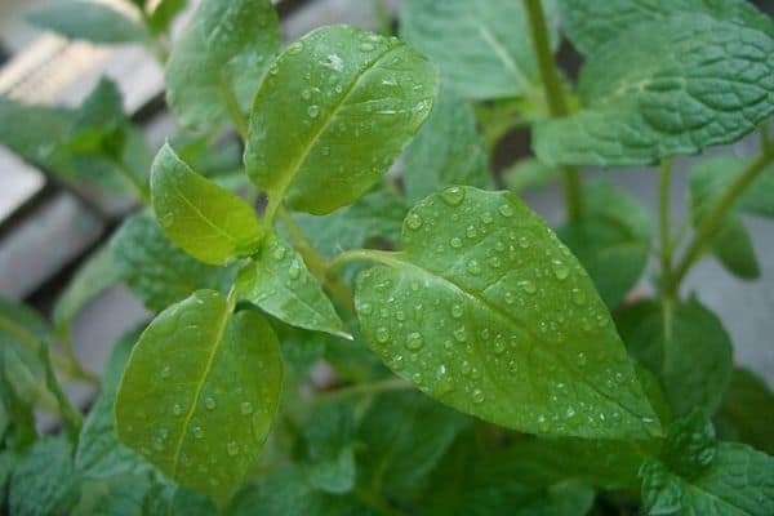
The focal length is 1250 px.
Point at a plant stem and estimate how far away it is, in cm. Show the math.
Pixel: (717, 217)
Opposite edges: (667, 293), (766, 147)
Span in pixels = √((766 - 667)² + (293 - 147)²) = 176 px
True span ≈ 4.1 cm
Distance from the camera = focal length · true span / span in pixels = 1250 · 4.1 / 176 = 29.1 cm
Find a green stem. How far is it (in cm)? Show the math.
Pixel: (664, 219)
Opposite edges: (664, 160), (664, 292)
Span in pixels = 292 - 160 = 132 px
True span ≈ 3.3 cm
Distance from the camera = focal length · true span / span in pixels = 1250 · 3.3 / 132 = 31.2 cm
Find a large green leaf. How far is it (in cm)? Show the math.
Pixel: (501, 321)
Opposite edges: (403, 244), (655, 432)
Span in pixels = √((655 - 403)² + (432 - 244)²) = 314 px
True span ≈ 4.8 cm
Distance from the camera = focal length · true span / span in pixels = 1250 · 4.8 / 314 = 19.1 cm
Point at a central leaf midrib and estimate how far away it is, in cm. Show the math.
Pixel: (324, 127)
Opposite edges: (274, 196), (396, 44)
Span in pixels = √((396 - 274)² + (196 - 44)²) = 195 px
True span ≈ 3.3 cm
Distance from the camera = focal length · true span / span in pixels = 1250 · 3.3 / 195 = 21.2 cm
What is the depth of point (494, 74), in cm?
30.7
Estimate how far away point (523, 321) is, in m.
0.190
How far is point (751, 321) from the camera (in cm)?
40.4
